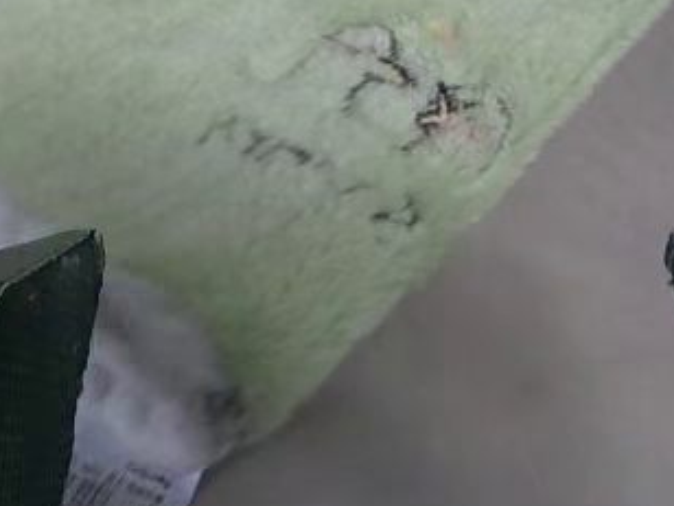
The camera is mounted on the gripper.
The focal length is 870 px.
Which of the point at (563, 115) and the point at (73, 349) is the camera farther from?
the point at (563, 115)
Could you check which is nearer to the camera, the point at (574, 44) or the white tag at (125, 496)?
the white tag at (125, 496)
What distance is the point at (318, 3) from the camera at? Round it. Say it as you would aloud.
sixteen centimetres
